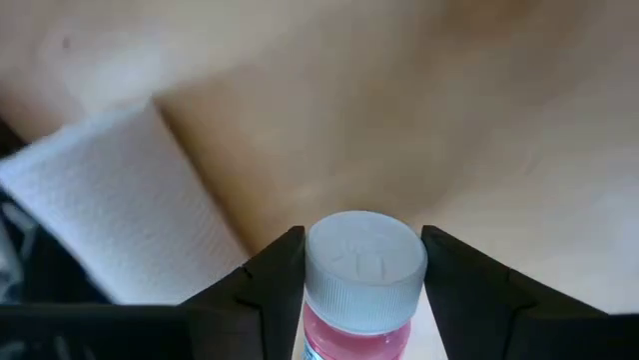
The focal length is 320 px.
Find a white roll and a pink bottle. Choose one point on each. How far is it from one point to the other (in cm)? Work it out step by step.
White roll: at (103, 180), depth ≈ 9.1 cm
Pink bottle: at (366, 259), depth ≈ 8.7 cm
Gap in the image plane ≈ 7.7 cm
Depth gap = 9.1 - 8.7 = 0.4 cm
Total distance = √(gap in the image plane² + depth gap²) = √(7.7² + 0.4²) = 7.7 cm
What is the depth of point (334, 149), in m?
0.11
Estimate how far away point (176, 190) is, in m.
0.11
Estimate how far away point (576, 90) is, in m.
0.08
